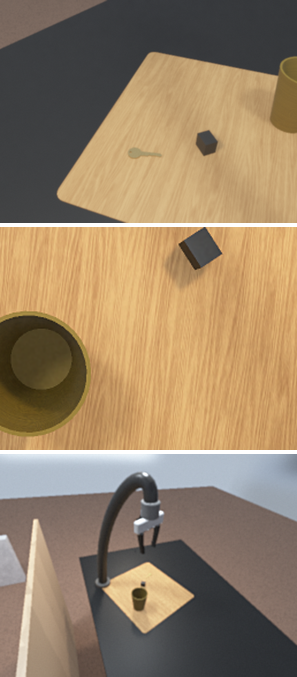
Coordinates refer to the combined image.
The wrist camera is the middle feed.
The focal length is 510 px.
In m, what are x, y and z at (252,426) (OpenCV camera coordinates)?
(0.095, 0.080, 0.486)

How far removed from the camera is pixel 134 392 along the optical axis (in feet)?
1.543

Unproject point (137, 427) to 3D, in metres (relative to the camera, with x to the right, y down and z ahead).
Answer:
(-0.010, 0.081, 0.472)

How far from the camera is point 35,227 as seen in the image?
45.1 centimetres

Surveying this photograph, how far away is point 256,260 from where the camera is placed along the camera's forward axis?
478 millimetres

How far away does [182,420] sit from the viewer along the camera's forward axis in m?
0.477

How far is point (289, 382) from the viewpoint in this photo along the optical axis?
0.488m

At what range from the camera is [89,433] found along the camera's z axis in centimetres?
46.7

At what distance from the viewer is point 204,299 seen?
474 mm

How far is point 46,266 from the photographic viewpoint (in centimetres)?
45.4

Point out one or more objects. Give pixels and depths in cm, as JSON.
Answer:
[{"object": "cup", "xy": [28, 374], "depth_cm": 45.3}, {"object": "block", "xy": [201, 248], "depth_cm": 44.3}]
